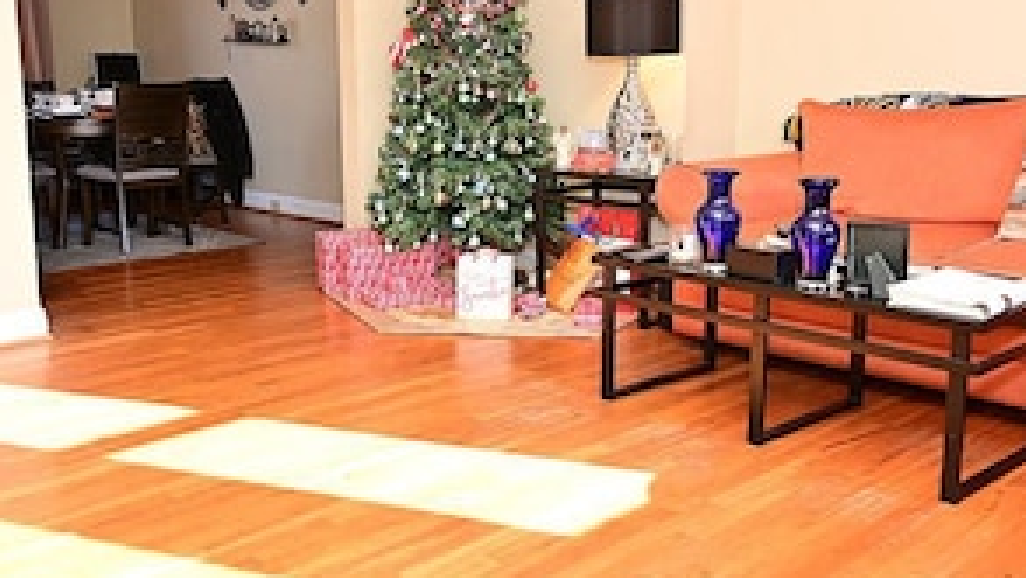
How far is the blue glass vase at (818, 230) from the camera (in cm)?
296.7
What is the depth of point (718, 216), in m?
3.215
